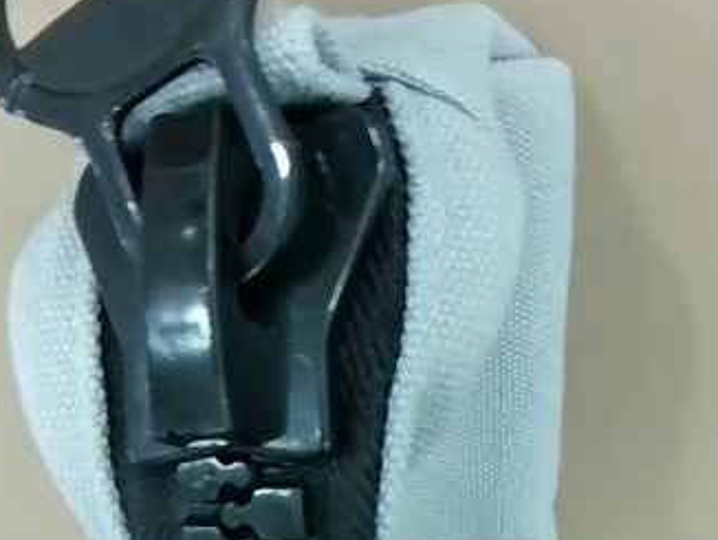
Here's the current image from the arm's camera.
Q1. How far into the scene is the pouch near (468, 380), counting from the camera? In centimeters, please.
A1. 8 centimeters.

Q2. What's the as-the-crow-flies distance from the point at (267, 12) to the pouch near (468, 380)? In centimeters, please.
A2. 8 centimeters.

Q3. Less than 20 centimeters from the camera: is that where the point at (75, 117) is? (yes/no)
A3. Yes.

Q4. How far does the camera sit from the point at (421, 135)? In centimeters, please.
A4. 8 centimeters.

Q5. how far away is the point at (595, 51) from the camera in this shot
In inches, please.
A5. 5 inches.

